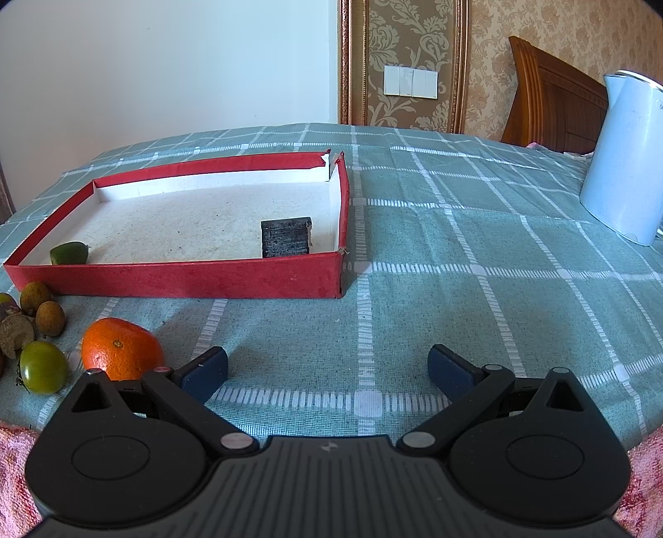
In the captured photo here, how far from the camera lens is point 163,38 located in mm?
583

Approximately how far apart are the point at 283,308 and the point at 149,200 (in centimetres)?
24.4

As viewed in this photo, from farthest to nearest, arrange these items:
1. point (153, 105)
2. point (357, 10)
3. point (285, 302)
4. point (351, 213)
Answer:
point (153, 105), point (357, 10), point (351, 213), point (285, 302)

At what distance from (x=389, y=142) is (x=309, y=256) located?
407mm

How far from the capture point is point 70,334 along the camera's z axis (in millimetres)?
161

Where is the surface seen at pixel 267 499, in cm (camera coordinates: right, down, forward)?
(-1.0, 3.6, 4.0)

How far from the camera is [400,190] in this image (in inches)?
12.84

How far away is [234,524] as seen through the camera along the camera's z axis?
0.034 metres

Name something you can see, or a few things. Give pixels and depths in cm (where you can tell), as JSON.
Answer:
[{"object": "wooden headboard", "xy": [551, 91], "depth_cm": 76.4}, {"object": "pink towel", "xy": [17, 464]}, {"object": "red tray", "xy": [174, 277], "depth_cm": 17.8}, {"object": "white kettle", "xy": [626, 157]}, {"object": "small green fruit", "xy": [69, 253], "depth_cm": 19.7}]

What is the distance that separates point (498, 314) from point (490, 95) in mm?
1057

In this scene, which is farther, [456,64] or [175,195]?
[456,64]

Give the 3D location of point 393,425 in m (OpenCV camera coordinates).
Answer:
(0.030, 0.068, 0.128)

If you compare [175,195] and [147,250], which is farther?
[175,195]

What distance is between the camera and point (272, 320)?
181 millimetres

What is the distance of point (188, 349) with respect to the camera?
0.162 meters

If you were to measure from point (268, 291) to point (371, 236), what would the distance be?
0.347 feet

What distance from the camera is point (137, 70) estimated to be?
24.31 inches

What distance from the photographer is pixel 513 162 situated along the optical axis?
0.468m
